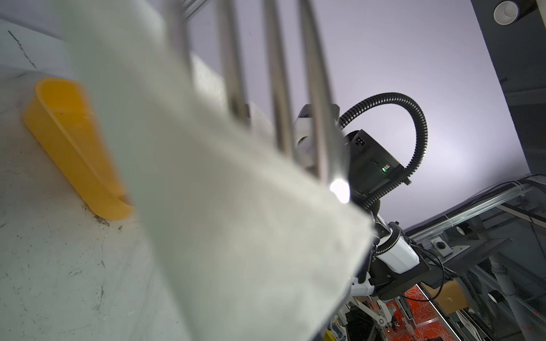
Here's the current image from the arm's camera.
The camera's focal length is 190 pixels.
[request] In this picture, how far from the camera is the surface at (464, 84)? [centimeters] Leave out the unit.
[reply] 59
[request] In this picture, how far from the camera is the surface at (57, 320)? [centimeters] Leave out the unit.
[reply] 23
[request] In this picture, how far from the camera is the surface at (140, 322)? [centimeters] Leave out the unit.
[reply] 30
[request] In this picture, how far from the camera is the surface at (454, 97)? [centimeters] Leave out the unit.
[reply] 60
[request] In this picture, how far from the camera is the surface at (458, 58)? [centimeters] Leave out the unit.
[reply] 58
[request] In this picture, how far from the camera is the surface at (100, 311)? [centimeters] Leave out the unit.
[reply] 27
